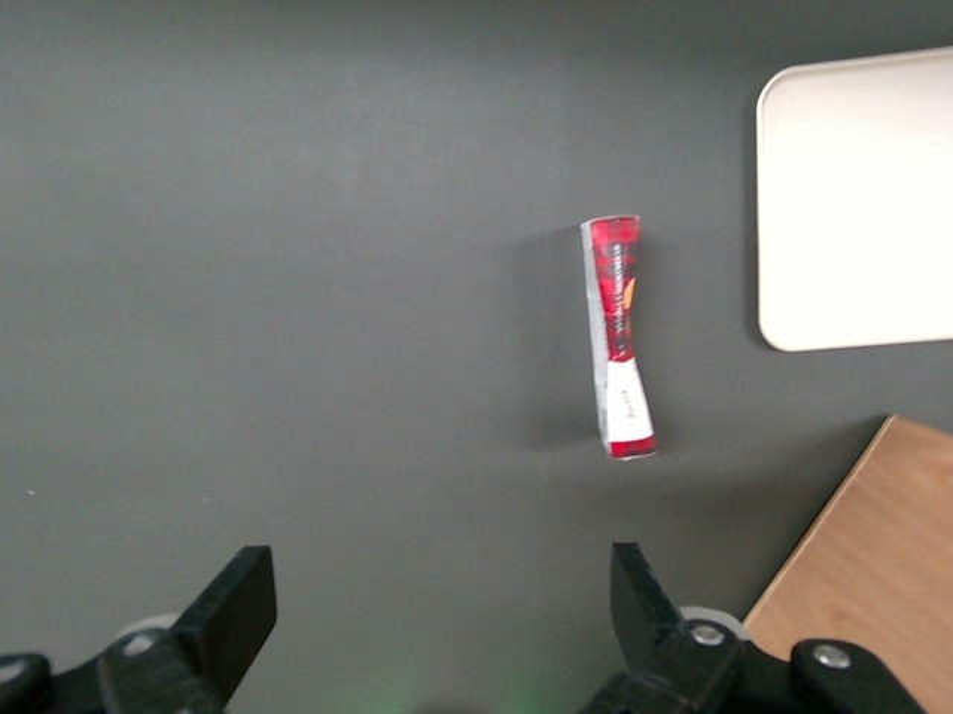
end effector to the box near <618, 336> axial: 328 mm
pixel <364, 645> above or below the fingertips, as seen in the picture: below
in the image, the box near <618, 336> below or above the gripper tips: above
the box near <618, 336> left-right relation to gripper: right
